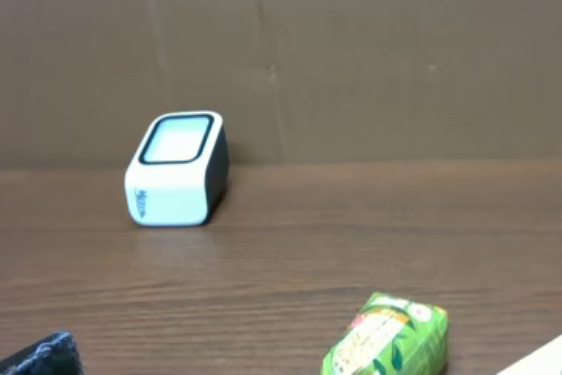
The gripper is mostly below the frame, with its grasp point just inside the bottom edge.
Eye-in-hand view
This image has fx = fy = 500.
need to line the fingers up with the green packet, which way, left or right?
right
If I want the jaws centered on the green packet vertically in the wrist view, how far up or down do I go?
down 0.127 metres
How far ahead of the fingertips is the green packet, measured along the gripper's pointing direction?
0.127 metres
